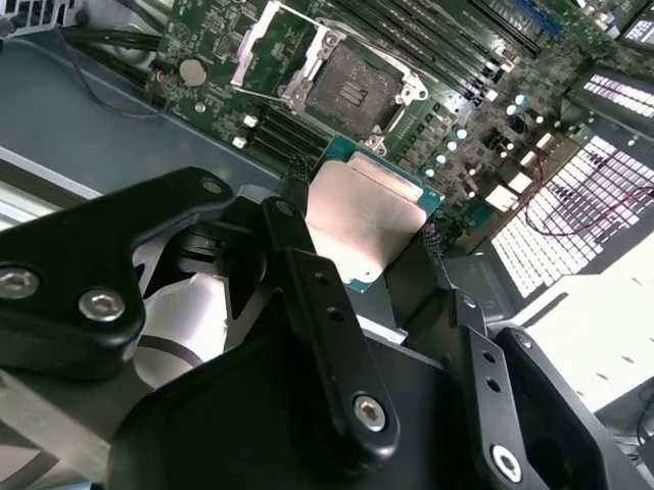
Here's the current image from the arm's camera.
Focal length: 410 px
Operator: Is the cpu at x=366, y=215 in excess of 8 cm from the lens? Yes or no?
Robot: Yes.
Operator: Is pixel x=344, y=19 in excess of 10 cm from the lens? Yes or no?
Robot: Yes.
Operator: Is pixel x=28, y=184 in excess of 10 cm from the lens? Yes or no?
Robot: Yes.
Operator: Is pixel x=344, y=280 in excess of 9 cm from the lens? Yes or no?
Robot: Yes.
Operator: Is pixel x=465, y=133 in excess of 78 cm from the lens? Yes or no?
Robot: No.
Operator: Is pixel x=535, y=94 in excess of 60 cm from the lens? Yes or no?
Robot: No.
